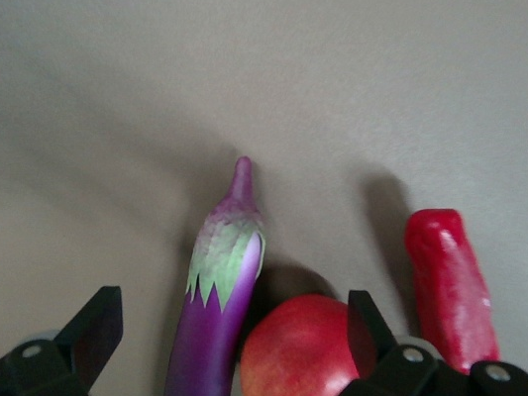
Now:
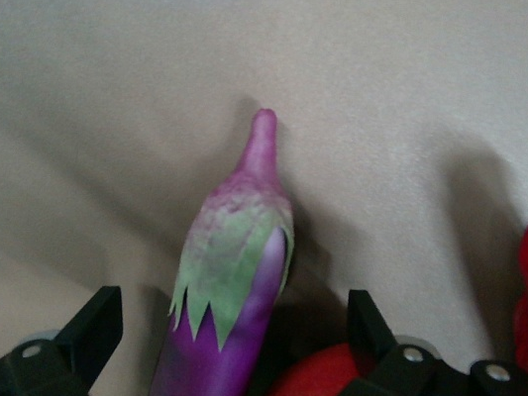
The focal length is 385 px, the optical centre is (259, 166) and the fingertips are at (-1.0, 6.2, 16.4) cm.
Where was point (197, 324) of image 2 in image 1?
[206, 297]
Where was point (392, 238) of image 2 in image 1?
[331, 233]
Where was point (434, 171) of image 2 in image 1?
[356, 189]
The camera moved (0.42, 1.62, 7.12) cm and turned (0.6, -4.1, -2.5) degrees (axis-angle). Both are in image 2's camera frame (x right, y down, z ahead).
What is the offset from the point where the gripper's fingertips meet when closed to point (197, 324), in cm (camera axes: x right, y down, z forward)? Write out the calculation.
Same point in image 1: (206, 297)
Lens distortion: small
With the camera's turn undone = (206, 297) rotated by (-0.6, 4.1, 2.5) degrees = (228, 299)
Parallax in x = 228 - 197 = 31 px
Pixels from centre = 228 - 259 = -31 px
Depth = (focal length * move right - pixels from centre * move ahead) / parallax = (385 * 0.42 - (-31) * 7.12) / 31 = (161.7 - (-220.72)) / 31 = 382.42 / 31 = 12.3 cm
Right of the camera = (x - centre x) * depth / focal length = (197 - 259) * 12.3 / 385 = -2.0 cm
Down from the camera = (y - centre y) * depth / focal length = (324 - 166) * 12.3 / 385 = 5.0 cm
From the fingertips = (right, down, depth) - fingertips = (-2.0, 5.0, 12.3) - (-1.0, 6.2, 16.4) = (-1.0, -1.2, -4.1) cm
Between the fingers? maybe
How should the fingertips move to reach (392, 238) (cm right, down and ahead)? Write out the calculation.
Same point in image 1: (331, 233)
Lens distortion: small
With the camera's turn undone = (331, 233) rotated by (-0.6, 4.1, 2.5) degrees = (357, 242)
Parallax in x = 357 - 392 = -35 px
Pixels from centre = 357 - 259 = 98 px
Depth = (focal length * move right - pixels from centre * move ahead) / parallax = (385 * 0.42 - 98 * 7.12) / (-35) = (161.7 - 697.76) / (-35) = -536.06 / (-35) = 15.3 cm
Right of the camera = (x - centre x) * depth / focal length = (392 - 259) * 15.3 / 385 = 5.3 cm
Down from the camera = (y - centre y) * depth / focal length = (238 - 166) * 15.3 / 385 = 2.9 cm
From the fingertips = (right, down, depth) - fingertips = (5.3, 2.9, 15.3) - (-1.0, 6.2, 16.4) = (6.3, -3.3, -1.1) cm
Between the fingers? no
